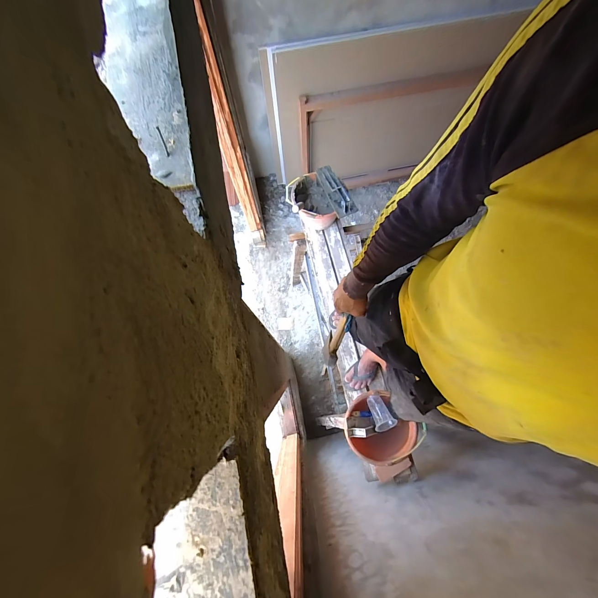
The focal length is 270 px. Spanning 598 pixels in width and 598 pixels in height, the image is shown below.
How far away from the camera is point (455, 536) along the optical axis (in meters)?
0.810

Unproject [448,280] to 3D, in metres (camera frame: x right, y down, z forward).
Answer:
(0.193, -0.024, 0.352)

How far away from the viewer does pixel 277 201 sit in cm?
278.4

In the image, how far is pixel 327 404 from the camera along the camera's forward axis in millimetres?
2380

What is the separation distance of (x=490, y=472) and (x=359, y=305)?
108.3 cm

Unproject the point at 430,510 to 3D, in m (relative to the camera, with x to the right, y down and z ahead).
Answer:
(0.467, 0.753, 0.968)

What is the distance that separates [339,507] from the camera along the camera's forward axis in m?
1.121

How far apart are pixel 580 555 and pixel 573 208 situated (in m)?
1.005

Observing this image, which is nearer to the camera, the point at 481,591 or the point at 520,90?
the point at 520,90

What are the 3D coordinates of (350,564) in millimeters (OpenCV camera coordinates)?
(151, 783, 801)

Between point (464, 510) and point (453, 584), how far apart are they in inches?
13.32

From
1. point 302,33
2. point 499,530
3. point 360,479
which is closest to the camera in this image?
point 499,530

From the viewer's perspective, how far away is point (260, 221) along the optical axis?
8.081 feet

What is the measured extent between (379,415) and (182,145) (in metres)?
1.081

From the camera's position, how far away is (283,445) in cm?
153.9

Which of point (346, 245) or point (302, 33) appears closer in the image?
point (346, 245)

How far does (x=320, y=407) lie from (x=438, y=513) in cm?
145.8

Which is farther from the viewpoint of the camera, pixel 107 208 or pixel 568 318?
pixel 568 318

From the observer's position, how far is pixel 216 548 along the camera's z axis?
0.198 m

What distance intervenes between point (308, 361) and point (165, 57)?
2.321 metres

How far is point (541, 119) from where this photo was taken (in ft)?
0.540

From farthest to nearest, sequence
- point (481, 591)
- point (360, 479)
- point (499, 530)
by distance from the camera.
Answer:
point (360, 479), point (499, 530), point (481, 591)

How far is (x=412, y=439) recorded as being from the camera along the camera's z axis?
1.072m
